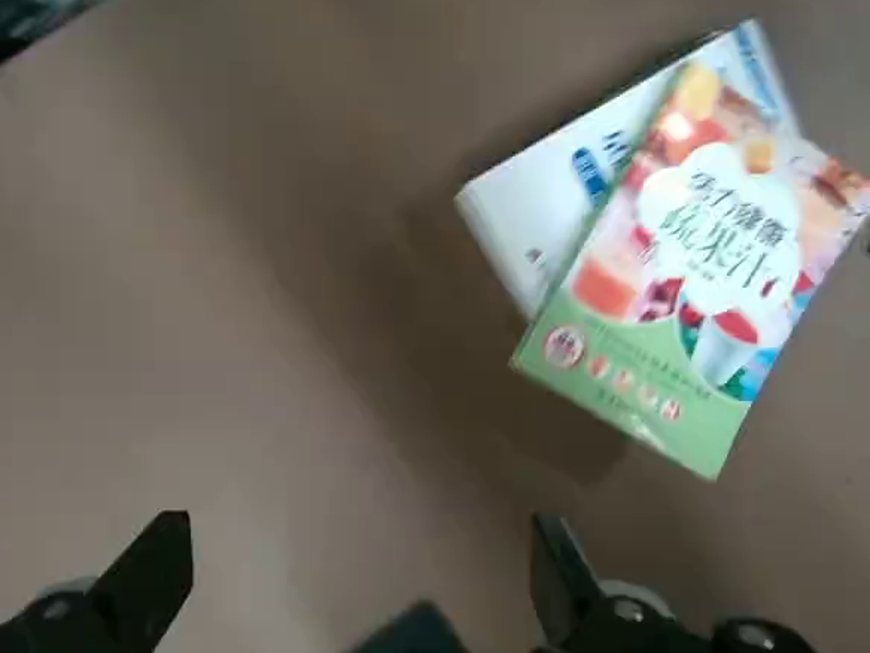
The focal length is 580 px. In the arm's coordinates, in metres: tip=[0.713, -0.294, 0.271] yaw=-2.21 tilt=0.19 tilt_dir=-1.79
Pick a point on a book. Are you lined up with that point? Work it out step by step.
Book: pixel (729, 218)
Going straight down, the gripper lands at: (326, 381)
Gap right in the image ≈ 0.289 m
Gap up in the image ≈ 0.120 m
Image right, in the arm's axes = (cos(yaw), sin(yaw)) = (cos(-2.21), sin(-2.21)) = (-0.597, -0.803)
Image up, in the arm's axes = (-sin(yaw), cos(yaw)) = (0.803, -0.597)
Move = gap right · image right + gap up · image up = 0.289 · (-0.597, -0.803) + 0.120 · (0.803, -0.597) = (-0.076, -0.304) m
Goal = tip + move = (0.713, -0.294) + (-0.076, -0.304) = (0.637, -0.598) m
Length of the move = √((-0.076)² + (-0.304)²) = 0.313 m
Lined up (within 0.02 m)? 0.313 ≥ 0.02, so no
